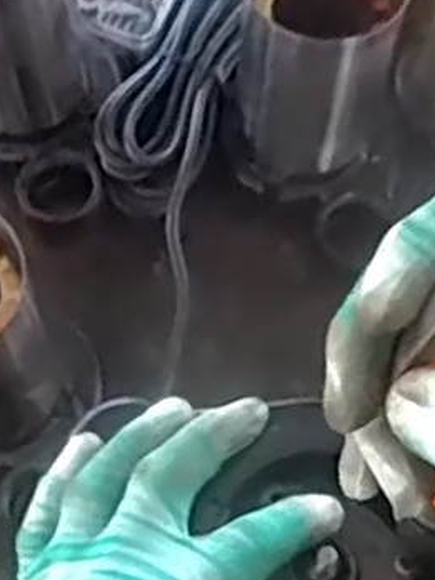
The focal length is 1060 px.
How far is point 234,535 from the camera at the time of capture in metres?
0.376

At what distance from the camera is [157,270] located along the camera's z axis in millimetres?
711

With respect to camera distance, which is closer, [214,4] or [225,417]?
[225,417]

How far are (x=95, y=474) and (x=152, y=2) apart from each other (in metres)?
0.460

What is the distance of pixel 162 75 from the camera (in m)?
0.707

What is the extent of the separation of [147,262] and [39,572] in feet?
1.122

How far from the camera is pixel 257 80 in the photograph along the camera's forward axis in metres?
0.650

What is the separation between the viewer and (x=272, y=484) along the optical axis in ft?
1.427

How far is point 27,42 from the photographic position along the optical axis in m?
0.655

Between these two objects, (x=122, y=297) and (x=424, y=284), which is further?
(x=122, y=297)

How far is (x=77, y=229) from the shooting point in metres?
0.700

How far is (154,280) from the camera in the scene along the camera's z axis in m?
0.710

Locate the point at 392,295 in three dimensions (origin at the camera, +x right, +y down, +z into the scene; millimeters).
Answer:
(45, 2, 277)

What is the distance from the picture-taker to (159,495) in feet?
1.256

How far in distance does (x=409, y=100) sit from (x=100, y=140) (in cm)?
20.9

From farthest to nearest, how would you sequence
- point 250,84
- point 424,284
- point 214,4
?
1. point 214,4
2. point 250,84
3. point 424,284

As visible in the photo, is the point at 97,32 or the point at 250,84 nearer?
the point at 250,84

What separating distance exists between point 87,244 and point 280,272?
0.428 ft

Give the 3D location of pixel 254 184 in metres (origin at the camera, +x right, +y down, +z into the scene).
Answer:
(0.024, -0.070, 0.715)

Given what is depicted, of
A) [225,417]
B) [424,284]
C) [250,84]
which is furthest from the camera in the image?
[250,84]

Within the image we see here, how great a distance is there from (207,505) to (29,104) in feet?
1.222

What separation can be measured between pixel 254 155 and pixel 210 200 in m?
0.041

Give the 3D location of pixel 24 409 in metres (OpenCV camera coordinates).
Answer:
(-0.117, 0.072, 0.636)
